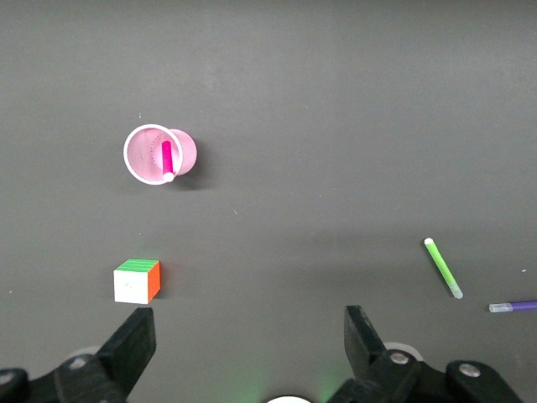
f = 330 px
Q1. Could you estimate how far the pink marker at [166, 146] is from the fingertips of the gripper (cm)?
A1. 43.6 centimeters.

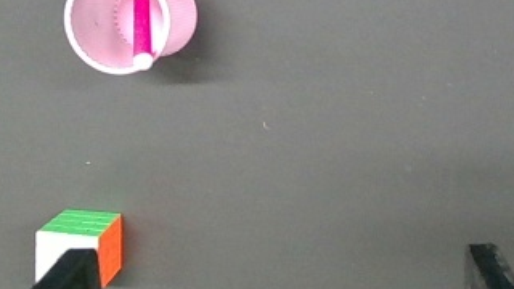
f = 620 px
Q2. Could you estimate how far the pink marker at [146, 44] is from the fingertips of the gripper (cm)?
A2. 39.3 centimeters.

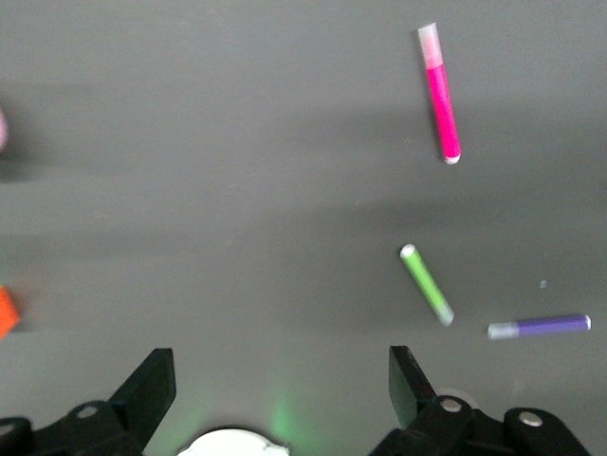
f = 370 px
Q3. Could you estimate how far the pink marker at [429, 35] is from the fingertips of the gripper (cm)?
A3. 31.2 centimeters.

